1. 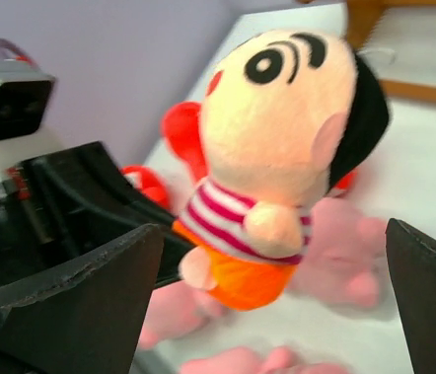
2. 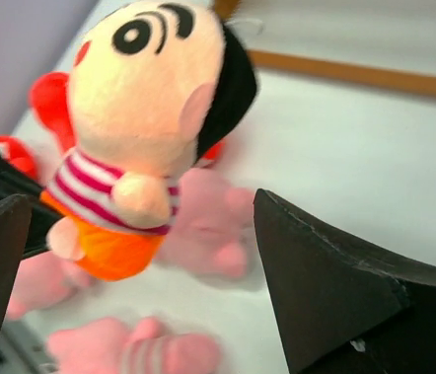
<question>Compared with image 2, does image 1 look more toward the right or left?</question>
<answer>Left.</answer>
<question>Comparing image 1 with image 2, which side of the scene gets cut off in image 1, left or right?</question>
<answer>Right.</answer>
